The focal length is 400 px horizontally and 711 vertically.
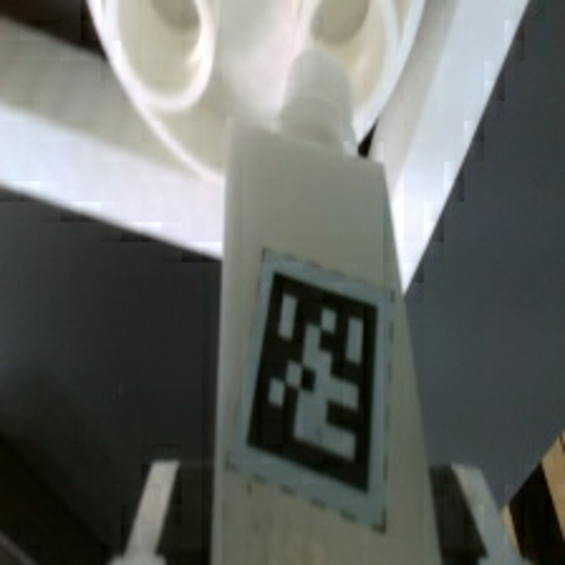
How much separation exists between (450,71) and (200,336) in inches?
5.86

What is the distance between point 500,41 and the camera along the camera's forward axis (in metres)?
0.127

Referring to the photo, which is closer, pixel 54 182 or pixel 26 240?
pixel 54 182

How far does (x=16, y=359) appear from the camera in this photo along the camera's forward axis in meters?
0.227

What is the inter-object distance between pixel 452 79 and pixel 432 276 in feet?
0.291

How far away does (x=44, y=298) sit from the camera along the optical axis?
209 mm

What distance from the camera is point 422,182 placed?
0.488 feet

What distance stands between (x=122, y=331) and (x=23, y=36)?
3.86 inches

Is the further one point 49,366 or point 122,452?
point 122,452

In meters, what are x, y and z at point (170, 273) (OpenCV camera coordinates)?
(-0.060, -0.001, 0.204)

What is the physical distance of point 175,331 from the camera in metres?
0.221

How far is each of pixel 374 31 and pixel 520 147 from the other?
0.090 m

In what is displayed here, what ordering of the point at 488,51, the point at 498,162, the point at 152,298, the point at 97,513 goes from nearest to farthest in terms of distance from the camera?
the point at 488,51, the point at 498,162, the point at 152,298, the point at 97,513

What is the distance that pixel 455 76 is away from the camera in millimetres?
132

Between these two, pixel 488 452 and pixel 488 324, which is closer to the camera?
pixel 488 324

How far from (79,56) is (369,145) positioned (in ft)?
0.385

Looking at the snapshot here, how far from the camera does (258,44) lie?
14.8 centimetres

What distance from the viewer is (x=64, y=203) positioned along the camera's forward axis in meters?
0.149

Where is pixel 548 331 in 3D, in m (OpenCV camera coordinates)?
(0.151, 0.017, 0.230)

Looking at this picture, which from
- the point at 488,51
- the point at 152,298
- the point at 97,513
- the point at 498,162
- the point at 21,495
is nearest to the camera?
the point at 488,51

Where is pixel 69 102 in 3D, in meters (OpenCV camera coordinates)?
(-0.078, -0.036, 0.144)

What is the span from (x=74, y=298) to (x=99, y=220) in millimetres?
37

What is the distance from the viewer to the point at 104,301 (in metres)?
0.211
